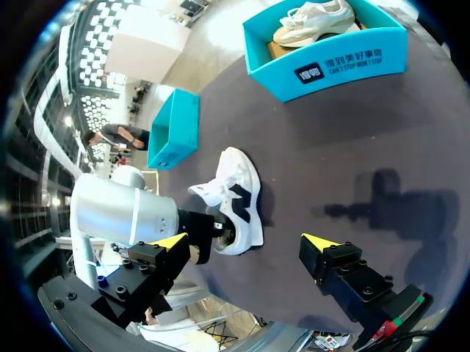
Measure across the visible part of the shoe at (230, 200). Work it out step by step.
Actual size ≈ 21.8 cm
Opposite edges: (217, 170), (251, 246)
Apparent size = √((251 - 217)² + (246 - 170)²) = 83 px
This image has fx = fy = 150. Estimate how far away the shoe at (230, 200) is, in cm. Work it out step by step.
Distance from the camera = focal length × actual size / apparent size = 150 × 21.8 / 83 = 39.4 cm
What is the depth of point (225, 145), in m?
0.512
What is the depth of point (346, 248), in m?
0.070
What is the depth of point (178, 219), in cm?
24.9
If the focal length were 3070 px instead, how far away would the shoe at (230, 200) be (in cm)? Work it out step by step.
Distance from the camera = focal length × actual size / apparent size = 3070 × 21.8 / 83 = 806.3 cm
